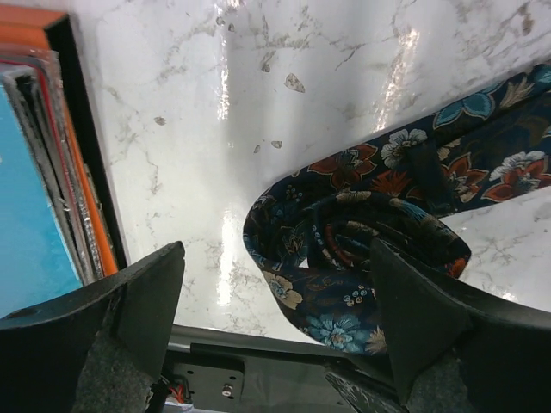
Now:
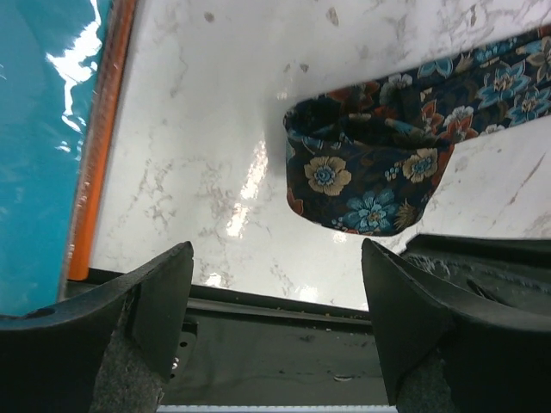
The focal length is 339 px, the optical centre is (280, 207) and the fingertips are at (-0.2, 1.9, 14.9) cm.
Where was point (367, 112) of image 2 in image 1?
[366, 184]
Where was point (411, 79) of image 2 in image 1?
[424, 133]
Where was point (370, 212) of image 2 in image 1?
[332, 333]
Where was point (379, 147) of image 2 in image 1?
[328, 273]
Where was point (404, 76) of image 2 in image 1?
[412, 131]
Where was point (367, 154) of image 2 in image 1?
[313, 279]
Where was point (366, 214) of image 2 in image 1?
[328, 335]
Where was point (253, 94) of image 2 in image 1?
[228, 178]
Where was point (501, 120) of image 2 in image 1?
out of view
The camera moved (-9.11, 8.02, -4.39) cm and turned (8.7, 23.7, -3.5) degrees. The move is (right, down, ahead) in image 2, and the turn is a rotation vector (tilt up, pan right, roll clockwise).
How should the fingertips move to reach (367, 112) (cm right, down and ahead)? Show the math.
Same point in image 1: (366, 184)
Lens distortion: small
Corrected for the turn = (366, 184) rotated by (-8.7, -23.7, 3.5) degrees = (223, 237)
Parallax in x = 223 - 367 = -144 px
Pixels from centre = 223 - 280 = -57 px
Depth = (focal length * move right - pixels from centre * move ahead) / parallax = (339 * (-9.11) - (-57) * (-4.39)) / (-144) = (-3088.29 - 250.23) / (-144) = -3338.52 / (-144) = 23.2 cm
Right of the camera = (x - centre x) * depth / focal length = (367 - 280) * 23.2 / 339 = 6.0 cm
Down from the camera = (y - centre y) * depth / focal length = (112 - 207) * 23.2 / 339 = -6.5 cm
Offset = (right, down, depth) - fingertips = (6.0, -6.5, 23.2) - (-0.2, 1.9, 14.9) = (6.2, -8.4, 8.3) cm
Between the fingers? no
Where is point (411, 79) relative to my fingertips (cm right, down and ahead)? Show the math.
Same point in image 1: (424, 133)
Lens distortion: small
Corrected for the turn = (424, 133) rotated by (-8.7, -23.7, 3.5) degrees = (277, 194)
Parallax in x = 277 - 411 = -134 px
Pixels from centre = 277 - 280 = -3 px
Depth = (focal length * move right - pixels from centre * move ahead) / parallax = (339 * (-9.11) - (-3) * (-4.39)) / (-134) = (-3088.29 - 13.17) / (-134) = -3101.46 / (-134) = 23.1 cm
Right of the camera = (x - centre x) * depth / focal length = (411 - 280) * 23.1 / 339 = 8.9 cm
Down from the camera = (y - centre y) * depth / focal length = (79 - 207) * 23.1 / 339 = -8.7 cm
Offset = (right, down, depth) - fingertips = (8.9, -8.7, 23.1) - (-0.2, 1.9, 14.9) = (9.1, -10.6, 8.2) cm
Between the fingers? no
